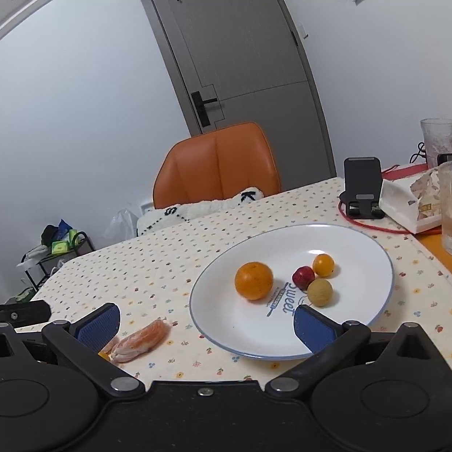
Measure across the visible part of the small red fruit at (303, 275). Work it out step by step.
Actual span ~ 2.5 cm
Opposite edges: (296, 286), (311, 267)
Apparent span = sqrt((311 - 296)**2 + (286 - 267)**2) = 24 px
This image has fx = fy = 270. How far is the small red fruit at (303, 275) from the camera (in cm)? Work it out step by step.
Depth = focal length * actual span / apparent span = 270 * 2.5 / 24 = 28.1 cm
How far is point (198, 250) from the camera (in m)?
0.462
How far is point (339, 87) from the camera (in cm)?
117.4
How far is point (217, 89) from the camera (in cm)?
152.8
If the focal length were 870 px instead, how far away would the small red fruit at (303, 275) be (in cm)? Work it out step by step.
Depth = focal length * actual span / apparent span = 870 * 2.5 / 24 = 90.6 cm
